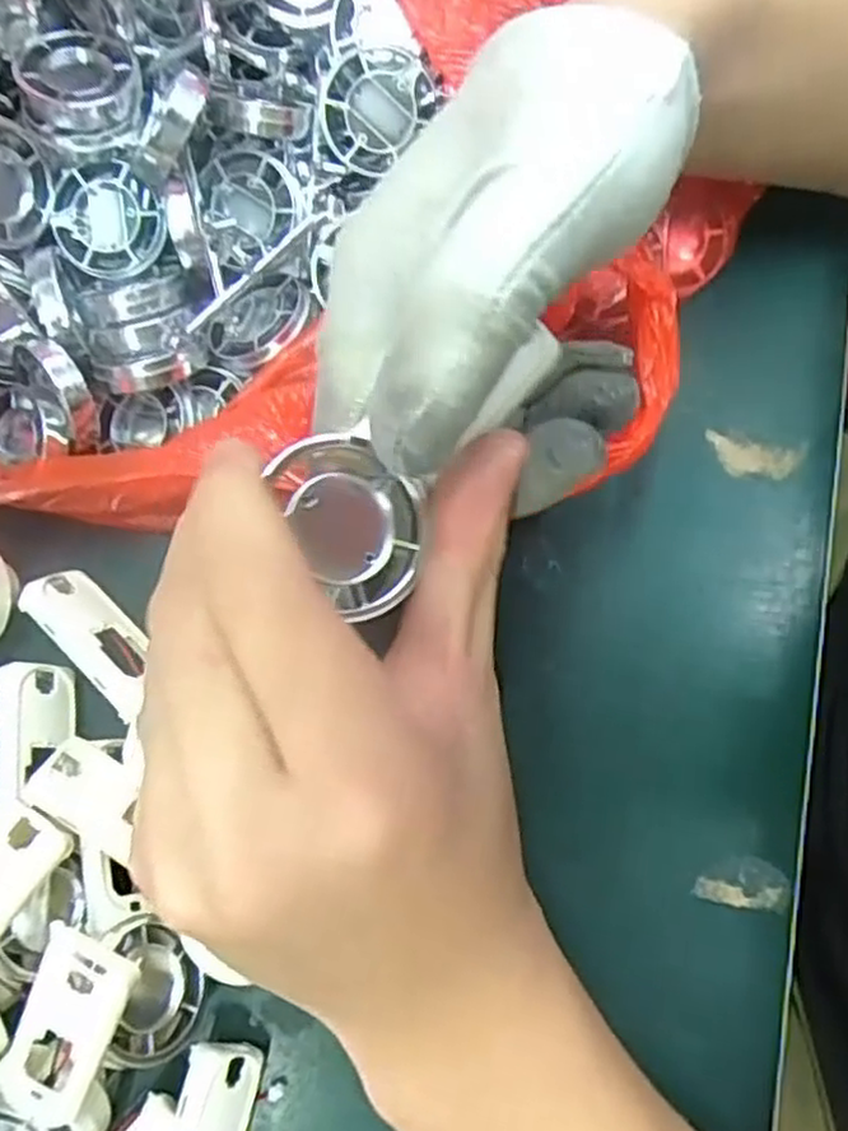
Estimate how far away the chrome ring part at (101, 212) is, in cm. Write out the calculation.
Edges: (110, 159), (110, 279)
True size ≈ 4.1 cm
Size in pixels = 279 - 159 = 120 px
Focal length ≈ 850 px
Distance from the camera = focal length * true size / size in pixels = 850 * 4.1 / 120 = 29.0 cm
